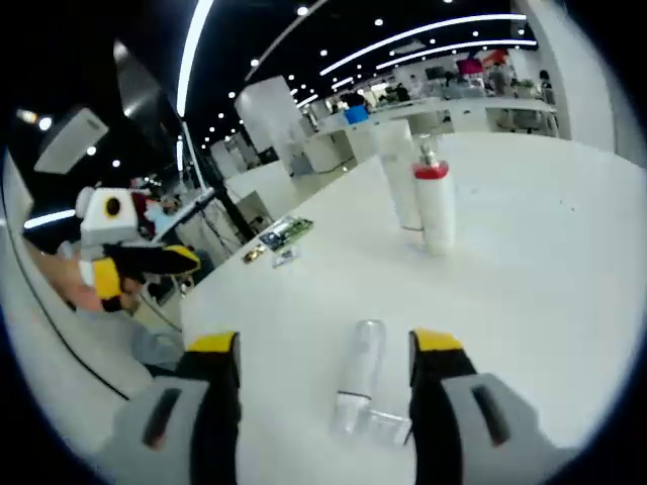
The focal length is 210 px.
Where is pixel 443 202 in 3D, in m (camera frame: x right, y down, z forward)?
(0.138, -0.044, 0.216)

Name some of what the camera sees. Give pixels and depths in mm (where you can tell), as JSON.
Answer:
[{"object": "tube", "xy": [400, 188], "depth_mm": 257}, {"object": "packets", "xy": [288, 230], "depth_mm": 533}, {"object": "pump bottle", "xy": [435, 209], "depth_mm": 227}, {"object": "small clear bottle", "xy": [360, 380]}]

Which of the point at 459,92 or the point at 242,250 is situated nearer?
the point at 242,250

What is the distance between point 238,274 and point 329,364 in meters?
0.331

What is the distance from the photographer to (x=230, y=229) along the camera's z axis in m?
1.813

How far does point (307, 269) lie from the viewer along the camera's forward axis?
14.59 inches

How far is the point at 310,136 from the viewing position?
3466mm

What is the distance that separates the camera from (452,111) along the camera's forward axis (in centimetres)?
151.7

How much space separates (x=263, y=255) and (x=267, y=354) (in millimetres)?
272

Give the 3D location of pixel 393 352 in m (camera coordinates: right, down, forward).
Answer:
(0.072, 0.116, 0.189)

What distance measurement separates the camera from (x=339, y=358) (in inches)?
8.19

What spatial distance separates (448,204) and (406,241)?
0.370ft

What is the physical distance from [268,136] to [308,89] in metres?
2.078

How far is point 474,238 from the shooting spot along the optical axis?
0.843ft

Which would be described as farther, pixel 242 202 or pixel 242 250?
pixel 242 202

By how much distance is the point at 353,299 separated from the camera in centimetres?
27.3

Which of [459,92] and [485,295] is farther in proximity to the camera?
[459,92]

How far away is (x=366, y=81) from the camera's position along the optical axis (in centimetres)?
470.9
